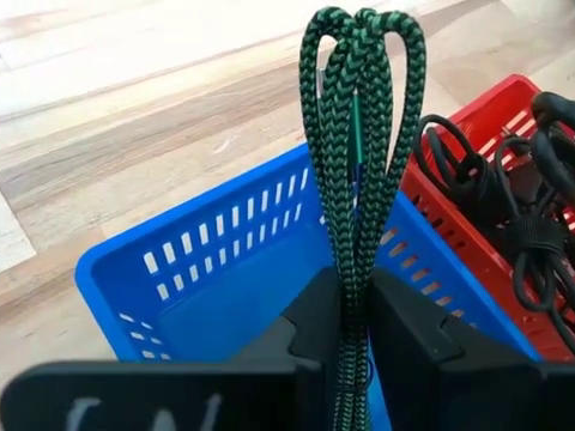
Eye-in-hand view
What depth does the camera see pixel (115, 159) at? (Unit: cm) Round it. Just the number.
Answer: 20
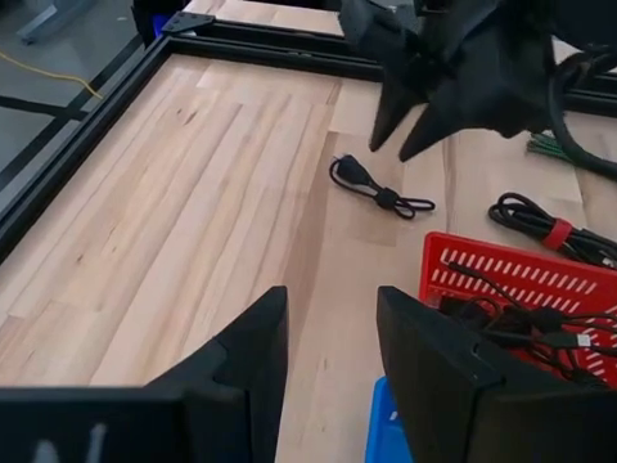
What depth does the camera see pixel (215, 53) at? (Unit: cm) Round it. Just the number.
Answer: 58
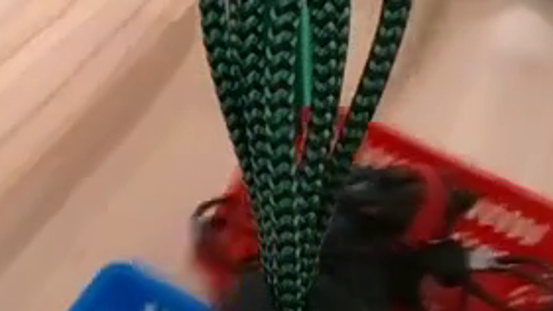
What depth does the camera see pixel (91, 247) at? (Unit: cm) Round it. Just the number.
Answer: 30
